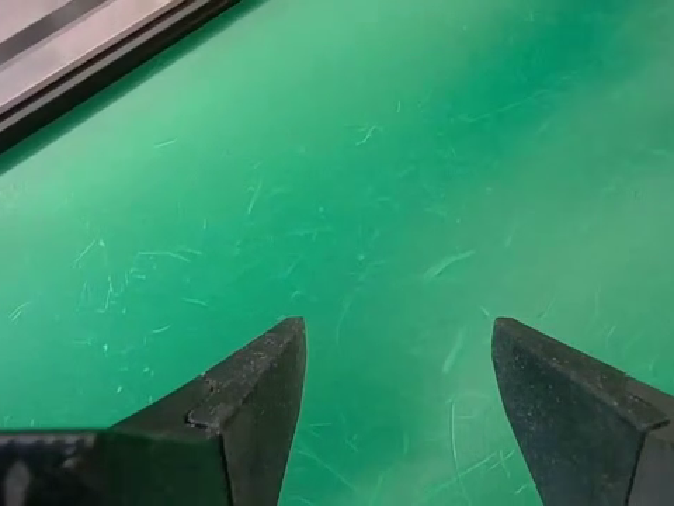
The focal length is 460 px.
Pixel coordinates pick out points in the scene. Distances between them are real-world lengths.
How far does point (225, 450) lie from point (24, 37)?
1.419ft

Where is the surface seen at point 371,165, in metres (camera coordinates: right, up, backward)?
(0.025, 0.063, -0.328)

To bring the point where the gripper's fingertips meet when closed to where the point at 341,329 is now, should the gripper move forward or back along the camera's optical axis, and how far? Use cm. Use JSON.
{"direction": "forward", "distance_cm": 18.7}

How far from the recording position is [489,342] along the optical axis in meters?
0.289

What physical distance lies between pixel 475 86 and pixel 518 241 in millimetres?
127

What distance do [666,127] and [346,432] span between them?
321 millimetres

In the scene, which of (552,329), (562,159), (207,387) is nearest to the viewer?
(207,387)

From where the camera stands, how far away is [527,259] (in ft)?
0.996

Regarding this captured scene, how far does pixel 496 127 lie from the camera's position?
0.334 metres

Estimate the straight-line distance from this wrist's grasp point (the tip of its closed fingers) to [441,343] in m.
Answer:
0.192

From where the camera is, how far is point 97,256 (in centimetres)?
31.7

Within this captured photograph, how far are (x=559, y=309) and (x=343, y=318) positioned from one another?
0.143 meters

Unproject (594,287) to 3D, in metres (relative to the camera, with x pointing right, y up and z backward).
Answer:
(0.173, -0.023, -0.296)

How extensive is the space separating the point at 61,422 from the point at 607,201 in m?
0.390

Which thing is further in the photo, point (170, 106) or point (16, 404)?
point (170, 106)

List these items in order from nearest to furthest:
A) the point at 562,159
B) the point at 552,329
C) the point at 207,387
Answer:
the point at 207,387 < the point at 552,329 < the point at 562,159

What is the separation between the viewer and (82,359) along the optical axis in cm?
29.7

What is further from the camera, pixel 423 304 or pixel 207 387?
pixel 423 304

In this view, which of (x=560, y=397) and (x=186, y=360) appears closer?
(x=560, y=397)

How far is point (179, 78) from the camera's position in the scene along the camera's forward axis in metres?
0.357

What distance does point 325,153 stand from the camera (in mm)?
333

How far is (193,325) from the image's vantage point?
0.986 ft

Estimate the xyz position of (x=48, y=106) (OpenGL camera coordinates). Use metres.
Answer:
(-0.211, 0.108, -0.343)

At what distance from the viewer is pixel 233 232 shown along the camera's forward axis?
1.043 feet

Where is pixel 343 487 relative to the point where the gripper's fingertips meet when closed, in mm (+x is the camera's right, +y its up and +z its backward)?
(-12, -119, -160)

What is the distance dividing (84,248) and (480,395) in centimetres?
28.1

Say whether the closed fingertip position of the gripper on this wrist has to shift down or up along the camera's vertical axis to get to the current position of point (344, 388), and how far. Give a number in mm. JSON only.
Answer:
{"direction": "down", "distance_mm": 65}
